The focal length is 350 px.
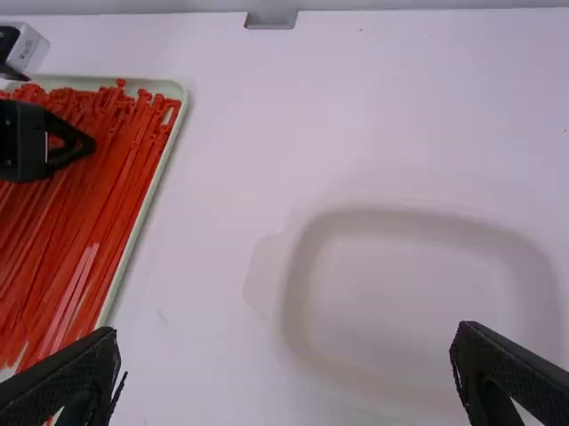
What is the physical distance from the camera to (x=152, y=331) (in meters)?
0.300

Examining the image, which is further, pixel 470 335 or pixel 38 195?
pixel 38 195

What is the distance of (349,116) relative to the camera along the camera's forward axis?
0.352 meters

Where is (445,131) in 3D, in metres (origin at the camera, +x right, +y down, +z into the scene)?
(0.151, -0.081, 0.327)

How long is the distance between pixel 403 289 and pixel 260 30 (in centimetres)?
34.6

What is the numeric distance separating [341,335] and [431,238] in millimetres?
106

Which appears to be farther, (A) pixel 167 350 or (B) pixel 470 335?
(A) pixel 167 350

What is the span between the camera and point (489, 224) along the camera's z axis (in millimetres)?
252

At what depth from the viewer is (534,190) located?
0.291 m

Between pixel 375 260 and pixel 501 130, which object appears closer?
pixel 375 260

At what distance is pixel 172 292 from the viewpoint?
0.311m

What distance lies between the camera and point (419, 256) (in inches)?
11.15

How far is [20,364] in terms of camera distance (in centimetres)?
30.6

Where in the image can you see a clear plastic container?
(293, 267)

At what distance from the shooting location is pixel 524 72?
13.27 inches

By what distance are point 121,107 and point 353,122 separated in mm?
262

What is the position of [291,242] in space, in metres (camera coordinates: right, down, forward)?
(0.004, 0.020, 0.266)

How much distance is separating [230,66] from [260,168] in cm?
14.9
